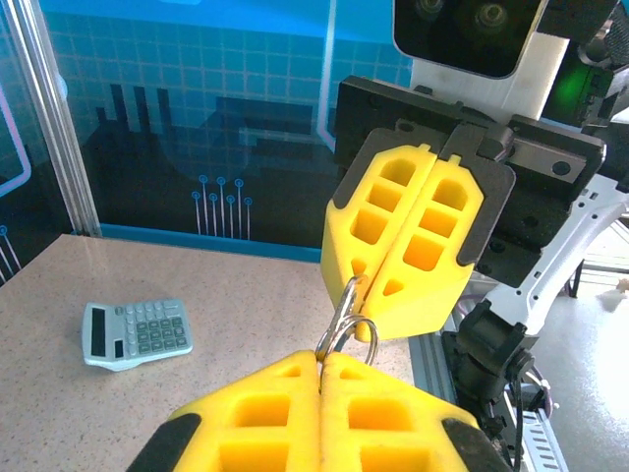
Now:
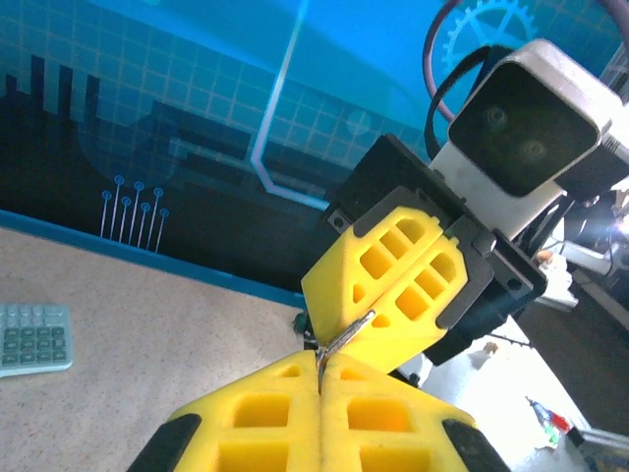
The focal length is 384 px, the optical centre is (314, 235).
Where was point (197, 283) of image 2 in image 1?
[289, 262]
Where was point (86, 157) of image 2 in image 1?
[172, 164]
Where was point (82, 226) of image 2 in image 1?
[182, 227]
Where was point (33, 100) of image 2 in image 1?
[121, 124]
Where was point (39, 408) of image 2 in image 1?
[173, 387]
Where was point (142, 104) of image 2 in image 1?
[207, 103]
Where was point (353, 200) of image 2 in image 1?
moved
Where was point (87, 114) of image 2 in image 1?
[164, 125]
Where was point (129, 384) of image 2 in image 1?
[242, 361]
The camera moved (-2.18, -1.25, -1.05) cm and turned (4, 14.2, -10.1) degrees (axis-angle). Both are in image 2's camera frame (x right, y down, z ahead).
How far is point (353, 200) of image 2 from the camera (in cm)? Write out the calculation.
Match in image 1: it moved, so can't triangulate
Estimated depth ≈ 19.5 cm
